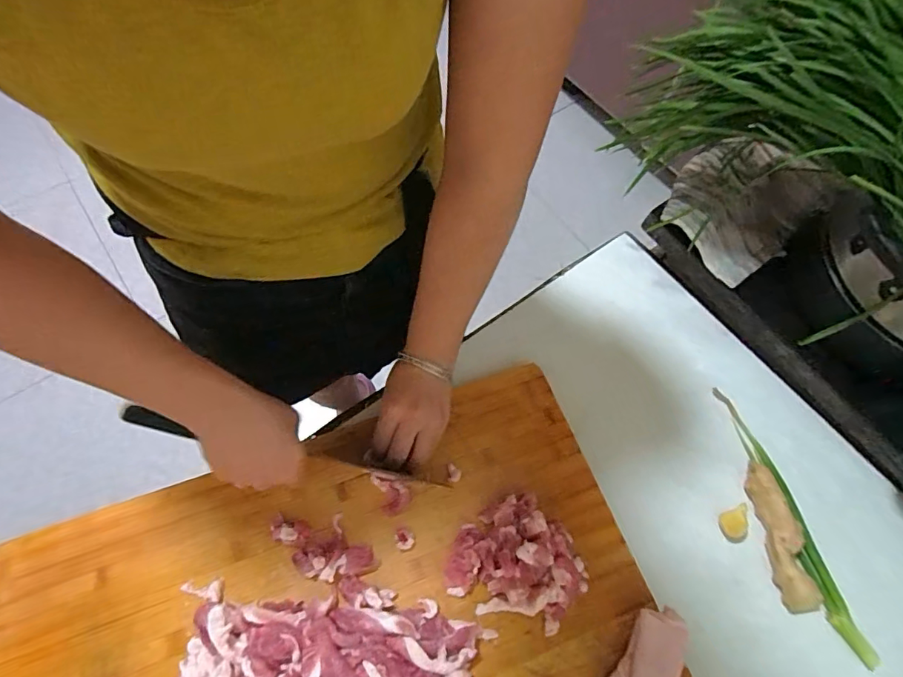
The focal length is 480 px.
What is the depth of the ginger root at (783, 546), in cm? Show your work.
Opposite edges: (759, 462), (805, 613)
True size ≈ 16.3 cm
Size in the image = √((805 - 759)² + (613 - 462)²) = 158 px
Depth = focal length × true size / size in the image = 480 × 16.3 / 158 = 49.5 cm
